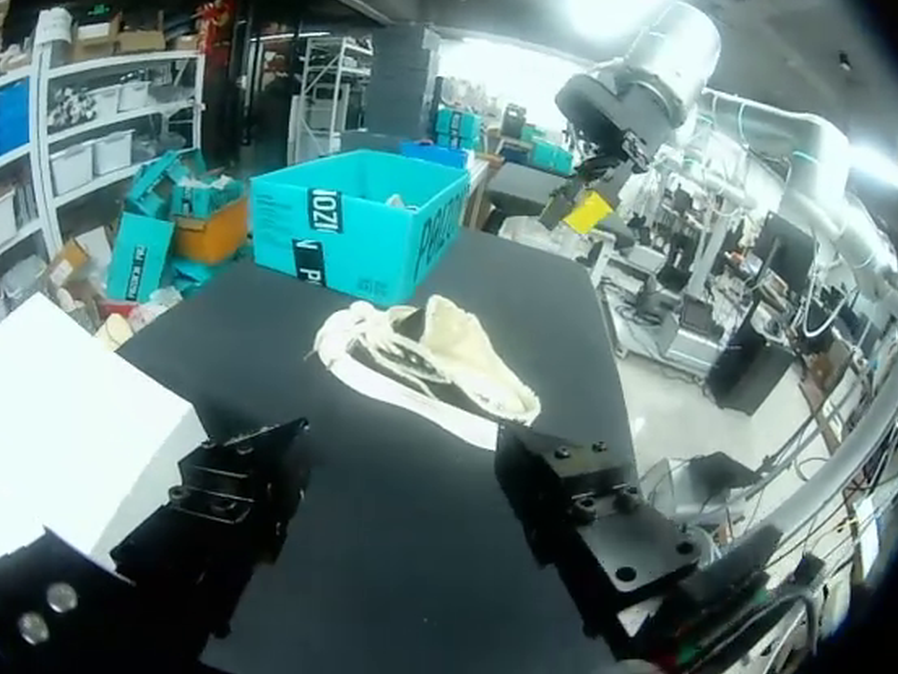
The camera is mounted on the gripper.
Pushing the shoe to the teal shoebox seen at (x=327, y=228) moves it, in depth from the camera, farther
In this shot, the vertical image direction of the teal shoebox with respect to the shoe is up.
